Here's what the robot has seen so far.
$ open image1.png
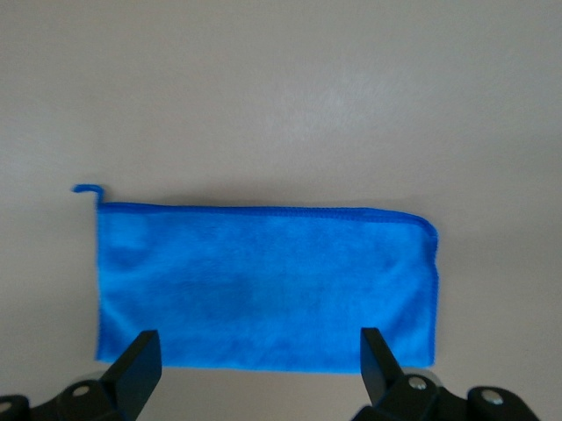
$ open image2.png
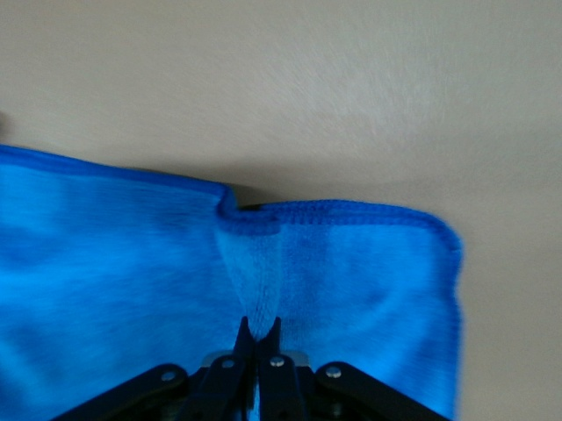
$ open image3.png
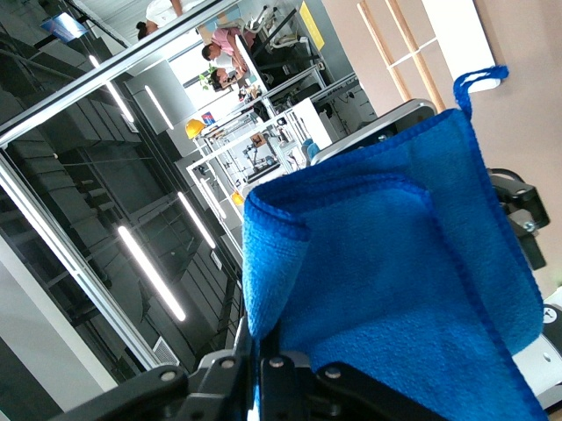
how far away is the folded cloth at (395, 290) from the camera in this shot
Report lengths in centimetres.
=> 15.8 centimetres
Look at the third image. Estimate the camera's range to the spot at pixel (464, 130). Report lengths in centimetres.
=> 17.8 centimetres
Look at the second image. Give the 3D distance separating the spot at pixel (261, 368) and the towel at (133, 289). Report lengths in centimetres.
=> 8.9 centimetres
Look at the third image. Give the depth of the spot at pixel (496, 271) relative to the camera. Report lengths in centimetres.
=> 17.1 centimetres
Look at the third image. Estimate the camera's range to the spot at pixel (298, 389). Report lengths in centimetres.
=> 9.7 centimetres
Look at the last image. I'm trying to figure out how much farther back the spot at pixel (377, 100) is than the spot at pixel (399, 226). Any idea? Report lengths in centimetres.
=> 95.1 centimetres
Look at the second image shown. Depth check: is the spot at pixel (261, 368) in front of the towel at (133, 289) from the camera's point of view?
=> Yes
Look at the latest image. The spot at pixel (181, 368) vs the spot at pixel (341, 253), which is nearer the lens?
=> The spot at pixel (181, 368)
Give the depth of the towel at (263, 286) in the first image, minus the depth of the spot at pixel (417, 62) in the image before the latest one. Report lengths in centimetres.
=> 14.2 centimetres
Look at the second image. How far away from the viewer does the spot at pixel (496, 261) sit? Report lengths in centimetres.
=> 16.6 centimetres
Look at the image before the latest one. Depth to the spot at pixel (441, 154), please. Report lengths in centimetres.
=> 15.7 centimetres
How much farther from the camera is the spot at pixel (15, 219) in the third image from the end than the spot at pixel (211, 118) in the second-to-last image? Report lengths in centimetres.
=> 13.1 centimetres
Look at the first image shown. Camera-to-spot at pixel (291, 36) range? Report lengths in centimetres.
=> 26.3 centimetres
